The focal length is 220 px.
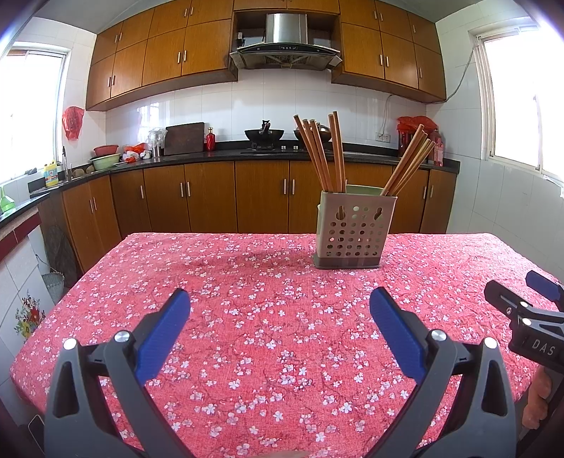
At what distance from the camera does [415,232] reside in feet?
5.34

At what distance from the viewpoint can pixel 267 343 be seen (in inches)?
8.83

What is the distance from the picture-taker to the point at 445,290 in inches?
11.48

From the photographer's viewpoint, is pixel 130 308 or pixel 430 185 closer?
pixel 130 308

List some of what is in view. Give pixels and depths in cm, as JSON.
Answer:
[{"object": "grey perforated utensil holder", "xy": [355, 229], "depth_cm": 34.6}, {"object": "wok", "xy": [263, 134], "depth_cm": 145.4}, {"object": "dark counter", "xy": [247, 154], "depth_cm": 140.1}, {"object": "red floral tablecloth", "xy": [267, 301], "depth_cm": 29.3}]

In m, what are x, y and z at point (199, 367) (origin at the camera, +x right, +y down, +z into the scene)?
(-0.086, 0.145, 0.183)

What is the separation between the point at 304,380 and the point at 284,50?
178.5 cm

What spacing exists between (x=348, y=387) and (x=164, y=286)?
297 millimetres

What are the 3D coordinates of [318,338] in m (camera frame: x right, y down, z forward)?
(0.043, 0.128, 0.232)

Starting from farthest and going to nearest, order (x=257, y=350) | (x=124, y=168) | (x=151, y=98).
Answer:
(x=151, y=98) → (x=124, y=168) → (x=257, y=350)

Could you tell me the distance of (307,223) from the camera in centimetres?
157.2

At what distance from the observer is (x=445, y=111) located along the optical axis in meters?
1.42

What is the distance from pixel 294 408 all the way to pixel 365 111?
7.229ft

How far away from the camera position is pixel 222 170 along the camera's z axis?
1398 millimetres

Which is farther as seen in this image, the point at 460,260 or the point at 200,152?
the point at 200,152

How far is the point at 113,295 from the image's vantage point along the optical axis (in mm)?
261

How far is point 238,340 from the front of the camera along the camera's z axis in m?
0.23

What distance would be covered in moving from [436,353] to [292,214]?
4.904ft
